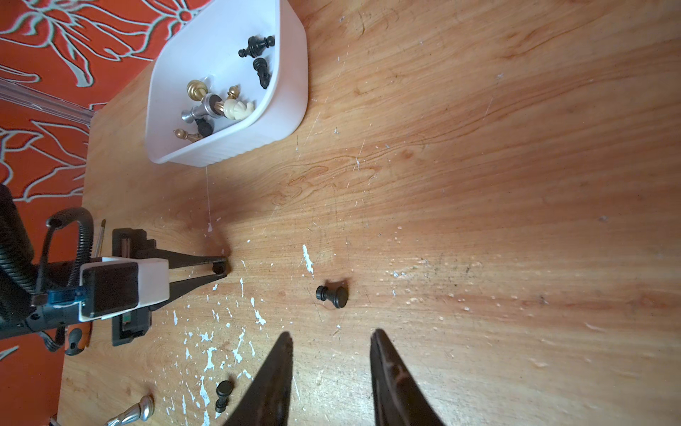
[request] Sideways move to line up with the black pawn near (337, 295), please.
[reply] From here, 2 mm to the right.
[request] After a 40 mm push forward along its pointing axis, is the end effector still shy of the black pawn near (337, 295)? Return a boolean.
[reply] True
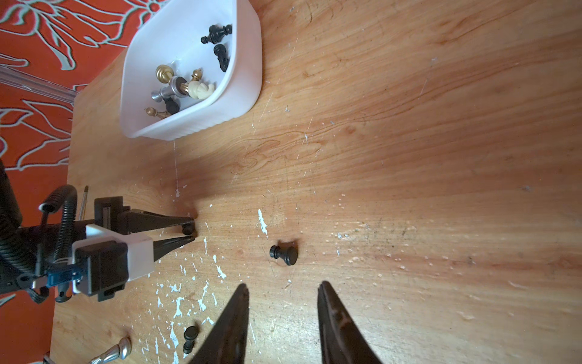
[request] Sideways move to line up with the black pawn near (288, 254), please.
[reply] From here, 2 mm to the right.
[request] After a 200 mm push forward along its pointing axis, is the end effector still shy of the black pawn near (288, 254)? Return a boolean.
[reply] False
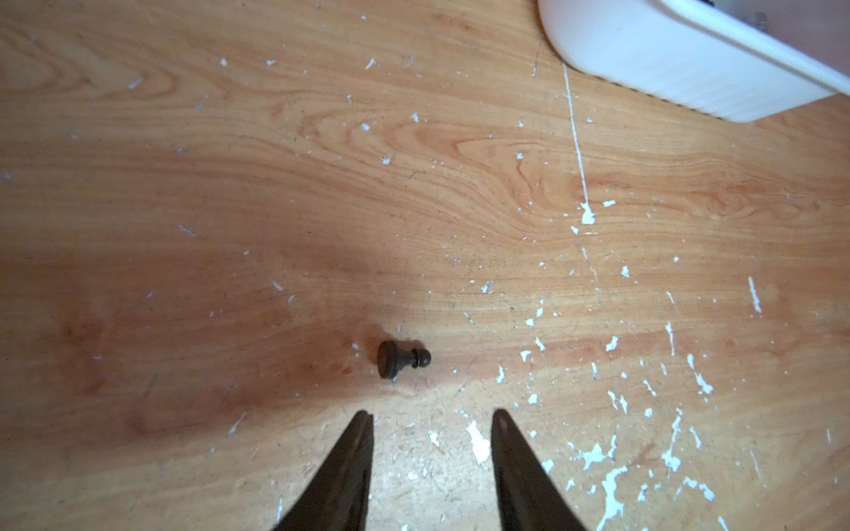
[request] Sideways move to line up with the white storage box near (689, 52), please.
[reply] From here, 140 mm to the right.
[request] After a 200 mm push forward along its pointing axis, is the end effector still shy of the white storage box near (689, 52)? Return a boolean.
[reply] False
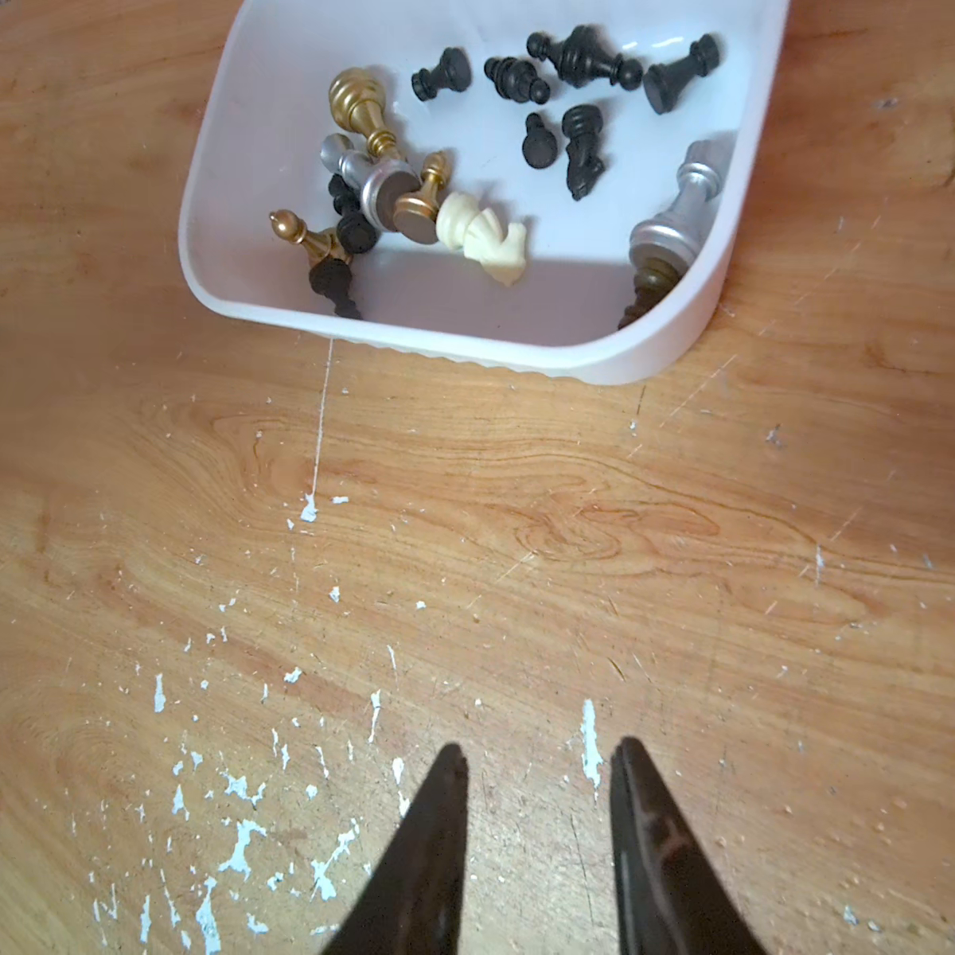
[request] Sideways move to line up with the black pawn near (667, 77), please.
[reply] From here, 48 mm to the right.
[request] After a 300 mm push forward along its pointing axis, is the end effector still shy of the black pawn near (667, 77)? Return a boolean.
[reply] False
